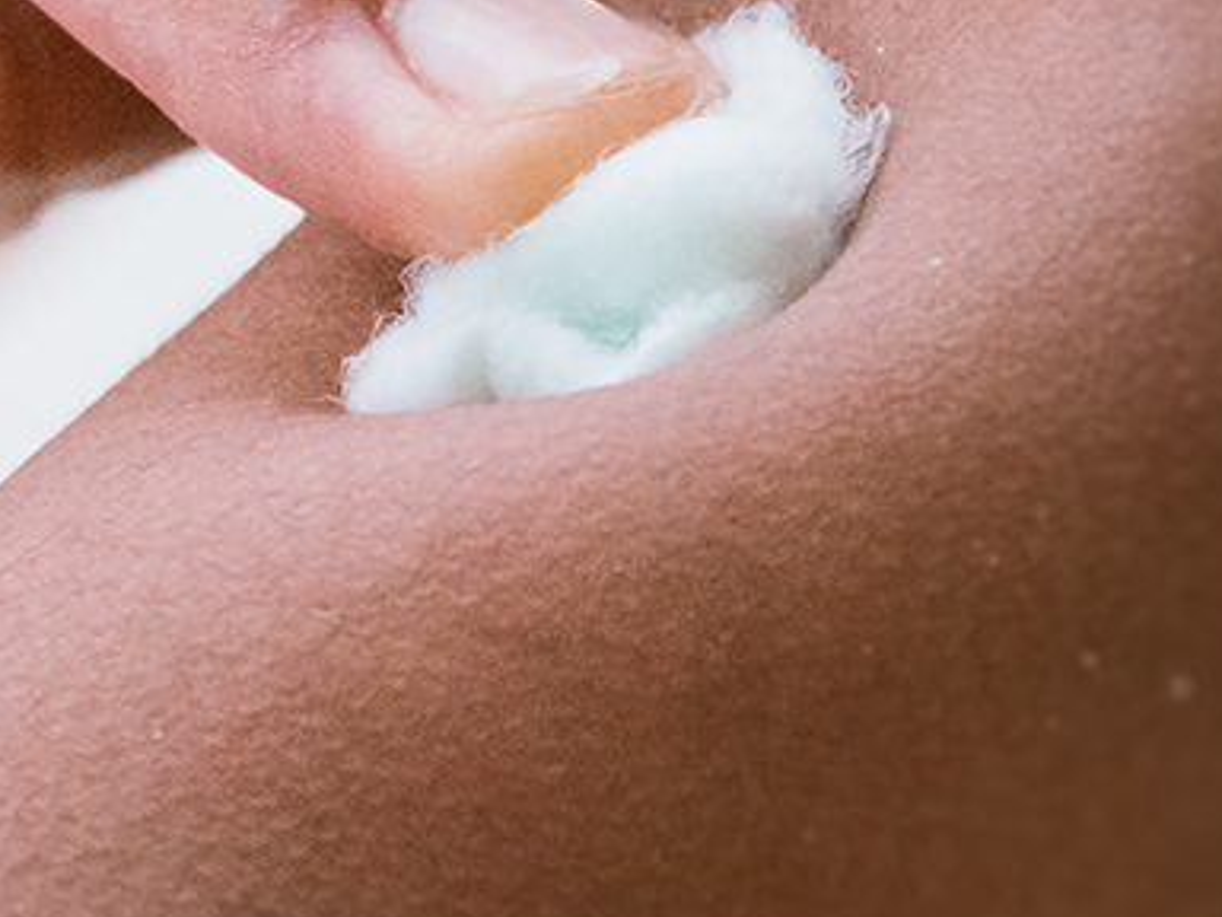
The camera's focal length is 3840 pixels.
Distance of the cotton ball from the lens?
Answer: about 16.9 centimeters
Distance of the spot at pixel (752, 425) from the lens?
Answer: about 17.3 centimeters
Distance of the spot at pixel (1067, 214) from the lens?
Answer: about 18.3 centimeters
Distance of the spot at pixel (424, 867) from the lens?
Answer: about 16.3 centimeters
Distance of the spot at pixel (863, 886) from the lens?
Answer: about 16.7 centimeters
Kindly provide the distance between the spot at pixel (863, 886) and the cotton ball located at (647, 240).
Answer: about 3.0 centimeters
Kindly provide the distance between the spot at pixel (752, 425) and the spot at pixel (424, 867).
Answer: about 2.6 centimeters
